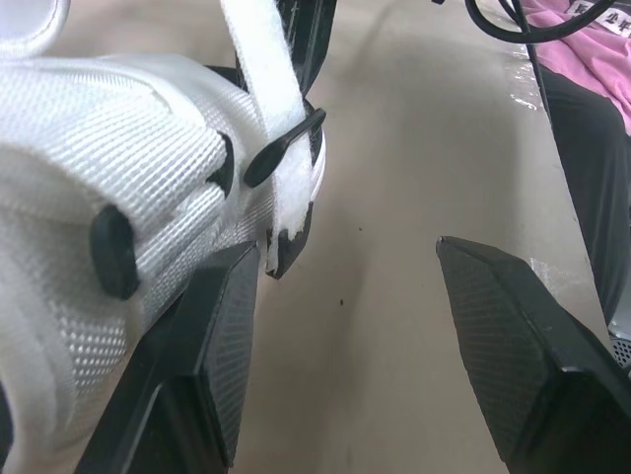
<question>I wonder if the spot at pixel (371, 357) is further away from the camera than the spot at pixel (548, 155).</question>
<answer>No</answer>
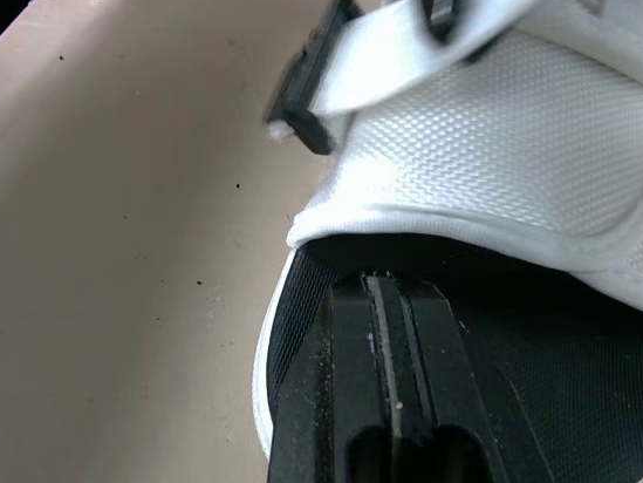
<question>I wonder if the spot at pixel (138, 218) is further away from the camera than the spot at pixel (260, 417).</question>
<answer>Yes</answer>
